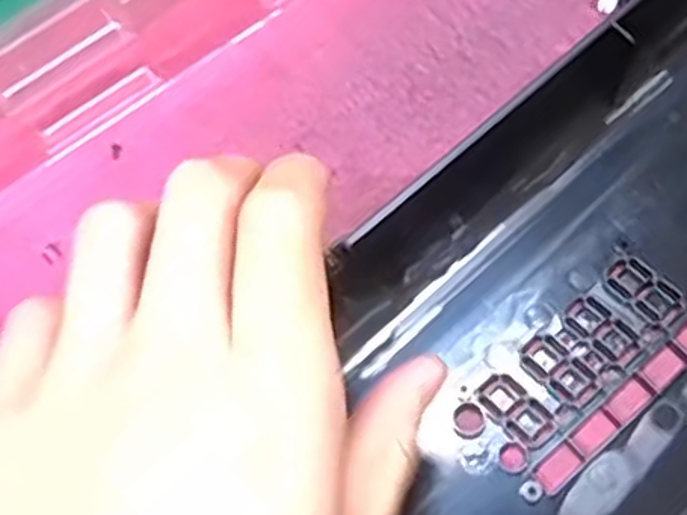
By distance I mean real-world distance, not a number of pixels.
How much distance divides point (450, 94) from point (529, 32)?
4.0 centimetres

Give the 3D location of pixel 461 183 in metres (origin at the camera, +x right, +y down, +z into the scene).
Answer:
(0.040, -0.025, 0.299)

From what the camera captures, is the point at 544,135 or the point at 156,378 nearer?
the point at 156,378

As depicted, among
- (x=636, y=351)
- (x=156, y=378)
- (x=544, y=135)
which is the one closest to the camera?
(x=156, y=378)

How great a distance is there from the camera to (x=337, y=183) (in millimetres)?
312

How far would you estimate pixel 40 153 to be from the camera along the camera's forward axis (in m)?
0.324

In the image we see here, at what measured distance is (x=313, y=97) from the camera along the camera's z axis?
1.071 ft

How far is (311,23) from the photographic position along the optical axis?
33.8 cm

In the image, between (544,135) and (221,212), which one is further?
(544,135)

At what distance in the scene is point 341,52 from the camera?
1.092 feet

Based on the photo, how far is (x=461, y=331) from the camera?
0.286m

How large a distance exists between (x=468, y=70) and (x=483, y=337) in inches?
4.14

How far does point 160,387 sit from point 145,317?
0.016 meters

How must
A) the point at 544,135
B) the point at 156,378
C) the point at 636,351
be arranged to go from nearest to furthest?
the point at 156,378
the point at 636,351
the point at 544,135

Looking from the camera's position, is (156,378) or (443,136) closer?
(156,378)

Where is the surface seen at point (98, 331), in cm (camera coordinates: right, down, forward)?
(-4.9, 1.5, 17.5)

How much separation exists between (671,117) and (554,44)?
0.051 m

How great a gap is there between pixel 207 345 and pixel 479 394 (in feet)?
0.421

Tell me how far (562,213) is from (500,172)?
0.025 meters

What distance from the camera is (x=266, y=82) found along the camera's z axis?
0.330 metres

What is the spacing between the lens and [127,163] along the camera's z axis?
32.2cm

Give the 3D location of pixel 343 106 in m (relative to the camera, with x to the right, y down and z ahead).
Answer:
(0.000, -0.056, 0.325)

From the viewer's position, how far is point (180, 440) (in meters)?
0.159
